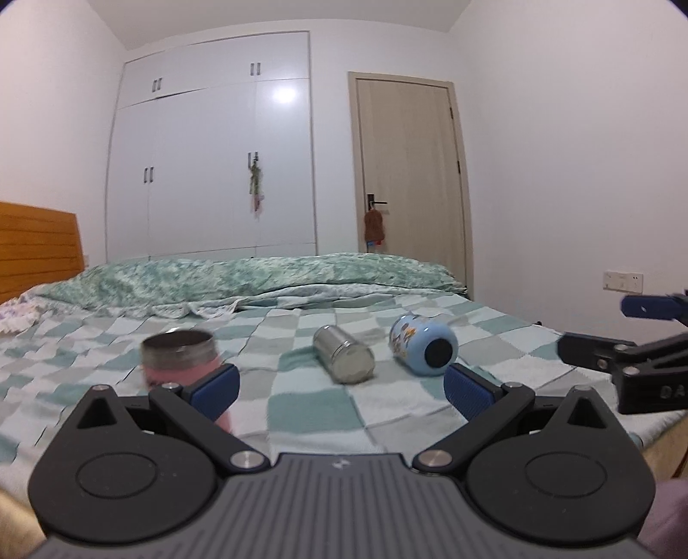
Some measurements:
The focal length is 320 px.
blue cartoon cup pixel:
[423, 350]
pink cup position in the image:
[180, 357]
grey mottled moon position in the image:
not visible
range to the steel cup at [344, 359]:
17.5 inches
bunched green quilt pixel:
[258, 279]
